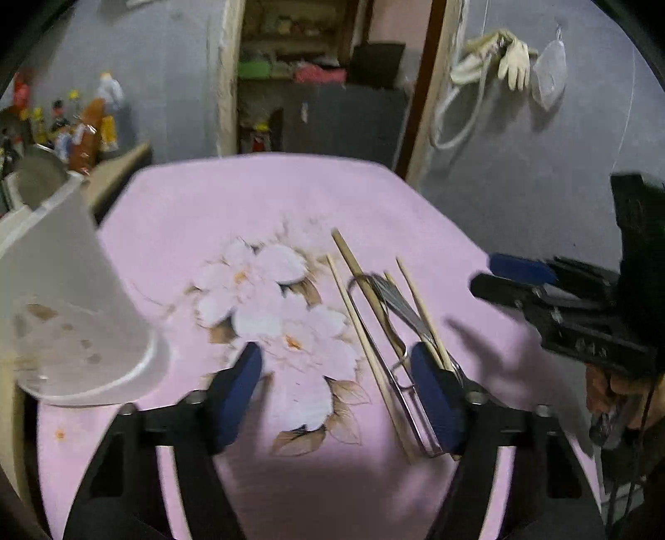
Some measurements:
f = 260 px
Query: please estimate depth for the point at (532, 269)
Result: 0.151 m
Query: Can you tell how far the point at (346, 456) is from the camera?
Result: 0.118 m
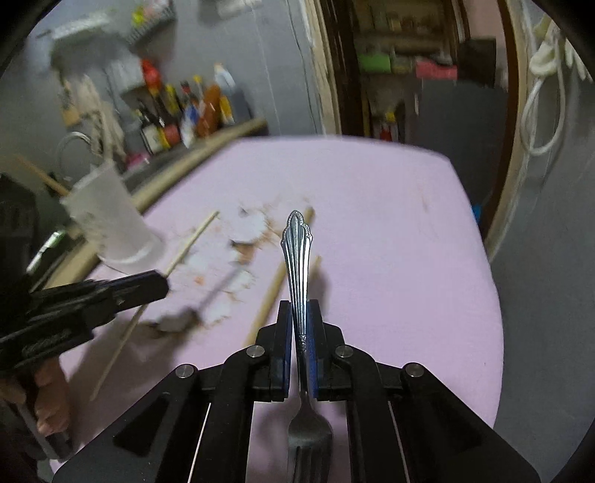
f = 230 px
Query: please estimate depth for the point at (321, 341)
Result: 0.086 m
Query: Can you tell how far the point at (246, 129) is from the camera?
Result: 0.664 m
